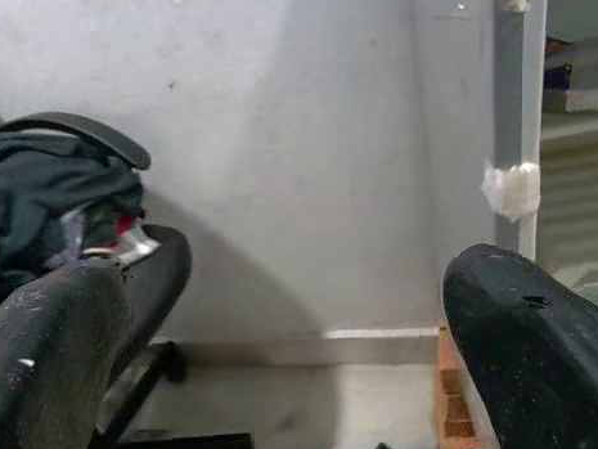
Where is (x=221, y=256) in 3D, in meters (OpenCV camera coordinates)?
(-0.158, 0.066, 1.050)

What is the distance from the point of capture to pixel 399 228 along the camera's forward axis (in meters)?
0.959

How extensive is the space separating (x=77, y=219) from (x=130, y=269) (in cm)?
10.6

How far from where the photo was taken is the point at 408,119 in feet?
2.841

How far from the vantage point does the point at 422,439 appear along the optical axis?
95.9cm

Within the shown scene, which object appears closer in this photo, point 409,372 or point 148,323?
point 148,323

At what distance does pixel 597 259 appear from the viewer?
0.549 meters

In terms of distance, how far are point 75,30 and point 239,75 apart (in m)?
0.281

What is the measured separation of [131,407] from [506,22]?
0.992 metres

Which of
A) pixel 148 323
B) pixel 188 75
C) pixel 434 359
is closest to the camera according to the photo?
pixel 148 323

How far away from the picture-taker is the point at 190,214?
3.307ft

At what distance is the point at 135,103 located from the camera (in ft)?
2.973

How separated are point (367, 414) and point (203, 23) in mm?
767

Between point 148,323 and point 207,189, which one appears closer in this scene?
point 148,323

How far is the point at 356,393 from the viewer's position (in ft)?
3.506

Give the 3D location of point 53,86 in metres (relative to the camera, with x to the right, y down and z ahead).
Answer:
(-0.434, -0.242, 0.908)

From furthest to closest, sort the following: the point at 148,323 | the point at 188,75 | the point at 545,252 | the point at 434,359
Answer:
the point at 434,359, the point at 188,75, the point at 148,323, the point at 545,252

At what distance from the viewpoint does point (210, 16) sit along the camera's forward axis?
2.680 feet

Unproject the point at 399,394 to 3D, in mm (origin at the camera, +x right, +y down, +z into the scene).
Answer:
(199, 341, 1047)

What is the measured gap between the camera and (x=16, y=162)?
74.3 cm

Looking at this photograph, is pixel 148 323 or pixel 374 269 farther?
pixel 374 269

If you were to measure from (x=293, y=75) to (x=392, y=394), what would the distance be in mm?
641

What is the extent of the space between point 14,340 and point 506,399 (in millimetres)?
71
